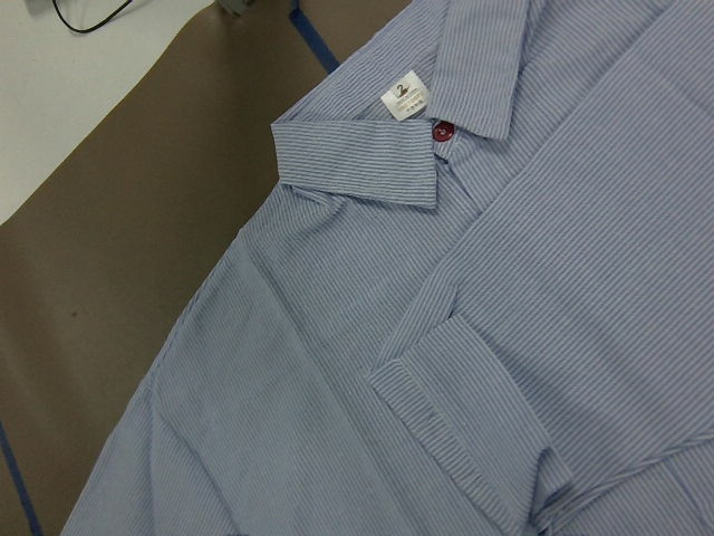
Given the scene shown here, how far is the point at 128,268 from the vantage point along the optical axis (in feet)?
1.296

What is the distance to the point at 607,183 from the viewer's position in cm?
27.2

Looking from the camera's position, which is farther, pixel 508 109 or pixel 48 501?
pixel 48 501

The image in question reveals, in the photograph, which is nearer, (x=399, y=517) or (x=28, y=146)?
(x=399, y=517)

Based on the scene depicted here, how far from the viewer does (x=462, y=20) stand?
11.99 inches

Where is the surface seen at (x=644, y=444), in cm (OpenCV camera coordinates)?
(14.0, 8.8, 25.3)

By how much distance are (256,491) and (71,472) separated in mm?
168

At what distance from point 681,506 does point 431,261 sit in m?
0.172

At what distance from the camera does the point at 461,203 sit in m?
0.302

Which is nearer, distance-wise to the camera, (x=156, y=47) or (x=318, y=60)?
(x=318, y=60)

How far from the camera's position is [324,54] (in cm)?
34.7

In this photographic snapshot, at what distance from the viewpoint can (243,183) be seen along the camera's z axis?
1.189 ft

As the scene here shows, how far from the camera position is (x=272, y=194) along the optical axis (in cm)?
35.2

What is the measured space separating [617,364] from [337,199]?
7.33 inches

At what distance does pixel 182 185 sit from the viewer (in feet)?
1.254

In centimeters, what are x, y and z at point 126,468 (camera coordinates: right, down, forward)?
(-17.0, 14.9, 37.9)

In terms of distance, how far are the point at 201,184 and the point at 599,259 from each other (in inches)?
10.58
